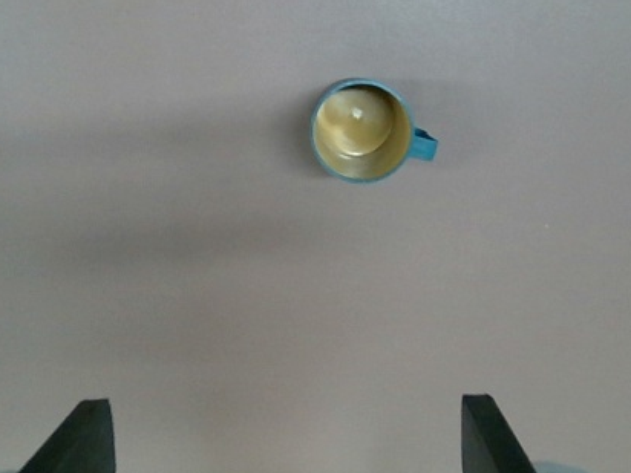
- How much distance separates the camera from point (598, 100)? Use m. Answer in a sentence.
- From where the picture was taken, point (598, 100) is about 0.536 meters away.
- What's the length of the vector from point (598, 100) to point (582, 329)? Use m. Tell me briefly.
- The distance separating point (598, 100) and point (582, 329) is roughly 0.235 meters.
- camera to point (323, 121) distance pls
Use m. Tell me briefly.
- The distance between the lens and point (323, 121) is 0.545 meters.
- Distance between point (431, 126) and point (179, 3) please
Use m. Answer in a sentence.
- The direct distance between point (431, 126) and point (179, 3) works out to 0.255 meters.
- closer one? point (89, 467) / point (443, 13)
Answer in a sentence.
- From the camera's viewpoint, the closer of point (89, 467) and point (443, 13) is point (89, 467).
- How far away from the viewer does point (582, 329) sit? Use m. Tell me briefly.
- Point (582, 329) is at a depth of 0.611 meters.
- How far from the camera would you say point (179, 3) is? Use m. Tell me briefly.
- The depth at point (179, 3) is 0.518 meters.
